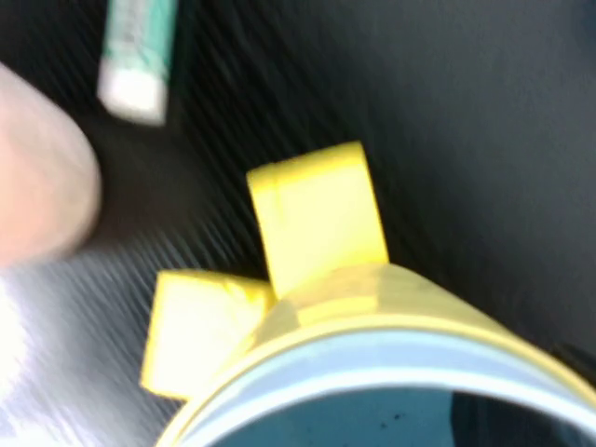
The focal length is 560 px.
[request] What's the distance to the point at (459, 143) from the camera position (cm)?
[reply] approx. 22.5 centimeters
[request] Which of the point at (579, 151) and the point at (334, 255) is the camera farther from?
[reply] the point at (579, 151)
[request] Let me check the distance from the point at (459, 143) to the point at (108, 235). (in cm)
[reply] approx. 15.2 centimeters
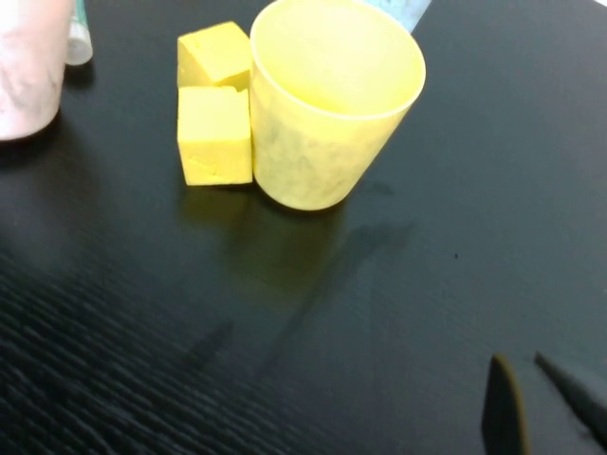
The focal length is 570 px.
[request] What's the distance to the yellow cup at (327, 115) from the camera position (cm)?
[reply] approx. 24.6 centimeters
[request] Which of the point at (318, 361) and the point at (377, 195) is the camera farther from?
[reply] the point at (377, 195)
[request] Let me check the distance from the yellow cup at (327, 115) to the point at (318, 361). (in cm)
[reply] approx. 11.7 centimeters
